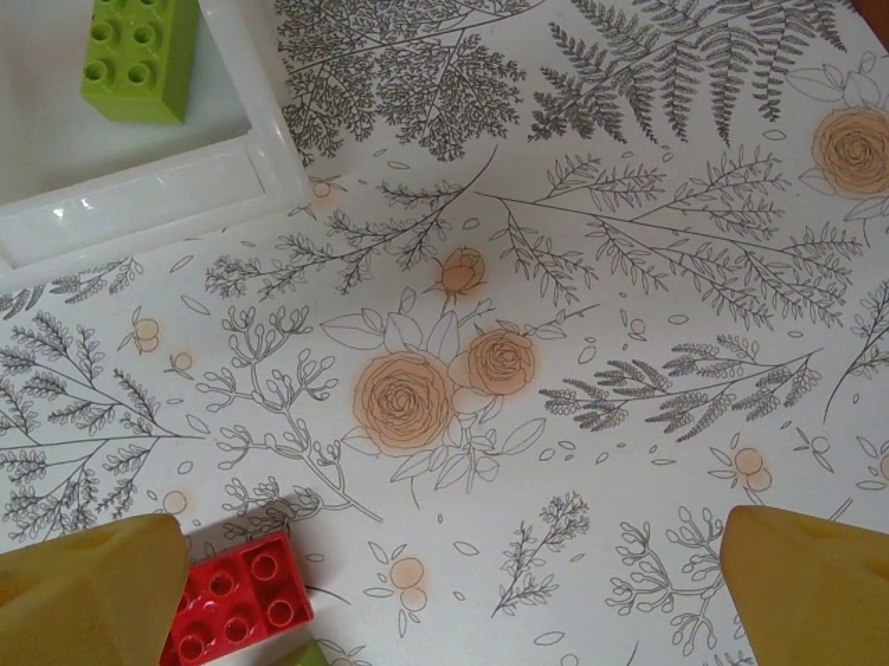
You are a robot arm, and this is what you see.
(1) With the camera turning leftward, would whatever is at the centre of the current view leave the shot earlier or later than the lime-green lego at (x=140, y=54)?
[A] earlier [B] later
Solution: [A]
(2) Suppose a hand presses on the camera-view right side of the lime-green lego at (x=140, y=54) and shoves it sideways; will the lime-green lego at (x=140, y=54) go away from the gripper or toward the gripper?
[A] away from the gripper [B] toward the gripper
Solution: [A]
